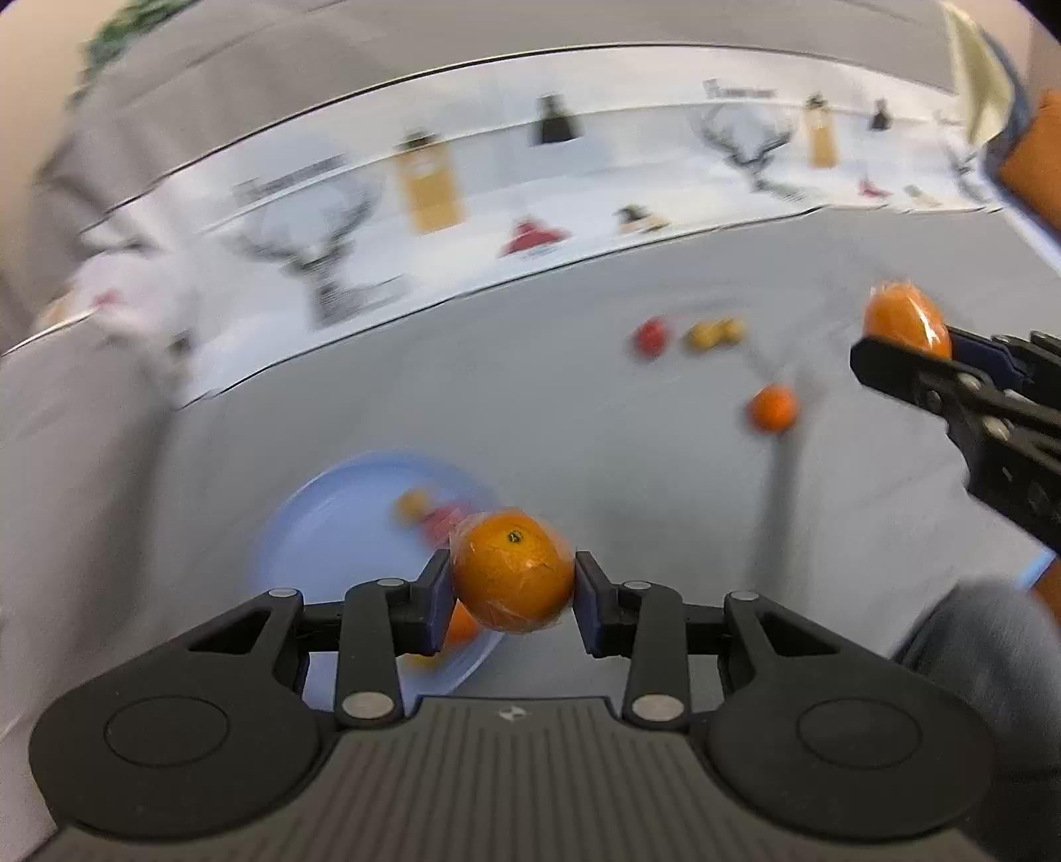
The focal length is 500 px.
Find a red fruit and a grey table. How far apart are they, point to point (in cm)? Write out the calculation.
Red fruit: pixel (650, 335), depth: about 41.8 cm
Grey table: pixel (597, 431), depth: about 39.0 cm
Difference in the image plane: about 10.1 cm
Depth difference = 41.8 - 39.0 = 2.8 cm
Straight-line distance = sqrt(difference in the image plane^2 + depth difference^2) = sqrt(10.1^2 + 2.8^2) = 10.5 cm
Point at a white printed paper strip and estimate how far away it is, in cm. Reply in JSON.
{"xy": [465, 219], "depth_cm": 55.6}
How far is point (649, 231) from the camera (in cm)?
54.2
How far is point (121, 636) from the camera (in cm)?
26.2
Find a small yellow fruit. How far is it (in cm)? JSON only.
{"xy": [413, 504], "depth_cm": 35.3}
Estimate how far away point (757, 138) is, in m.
0.55
